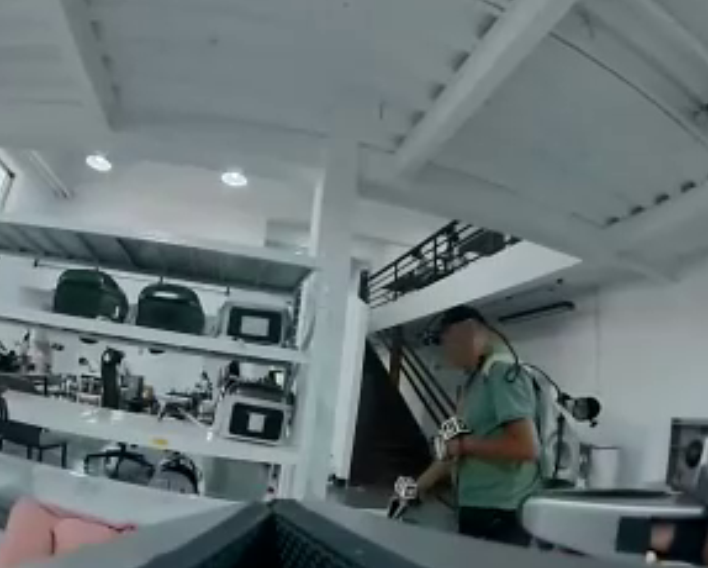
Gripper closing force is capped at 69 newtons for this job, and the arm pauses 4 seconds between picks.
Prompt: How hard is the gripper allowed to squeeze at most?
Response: 69 newtons

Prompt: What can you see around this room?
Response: A person in a green shirt wearing a backpack, white shelves holding cases and equipment, a staircase with railings, ceiling lights, and something pink in the lower left corner.

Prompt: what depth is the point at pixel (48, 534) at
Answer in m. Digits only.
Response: 0.63

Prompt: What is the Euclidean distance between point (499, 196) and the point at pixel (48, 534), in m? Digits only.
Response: 3.15

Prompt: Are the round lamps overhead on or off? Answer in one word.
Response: On

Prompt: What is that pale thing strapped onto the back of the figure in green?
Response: A backpack

